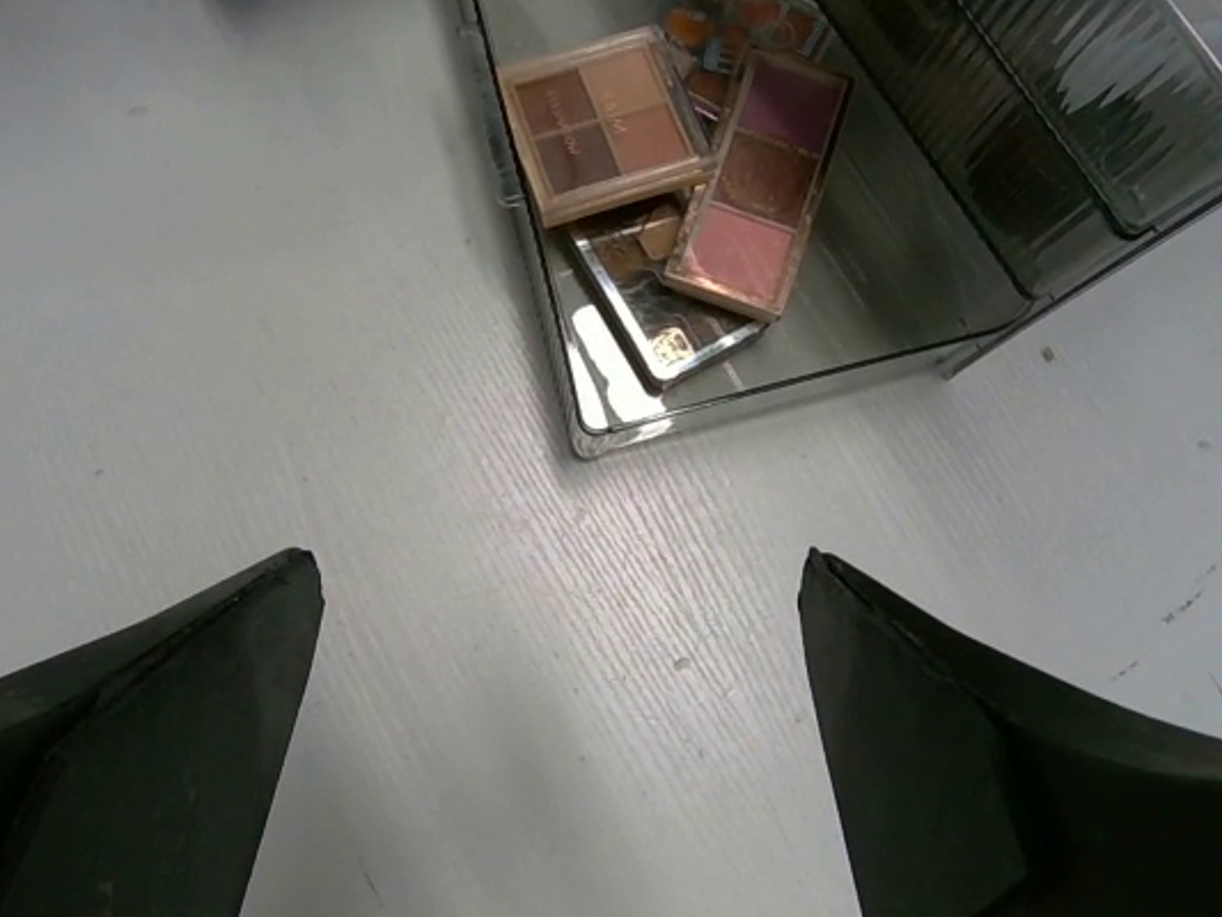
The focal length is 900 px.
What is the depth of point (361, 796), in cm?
30.4
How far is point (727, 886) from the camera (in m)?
0.310
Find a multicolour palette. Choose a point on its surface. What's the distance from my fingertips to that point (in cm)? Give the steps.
Where the fingertips would meet: at (558, 574), depth ~ 14.9 cm
Multicolour palette: at (741, 244), depth ~ 33.4 cm
Forward = object depth - fingertip depth = 33.4 - 14.9 = 18.5 cm
Right of the fingertips ~ 6.0 cm
Down from the fingertips ~ -10.2 cm
Straight-line distance = sqrt(forward**2 + right**2 + down**2) = sqrt(18.5**2 + 6.0**2 + (-10.2)**2) = 22.0 cm
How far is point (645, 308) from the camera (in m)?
0.343
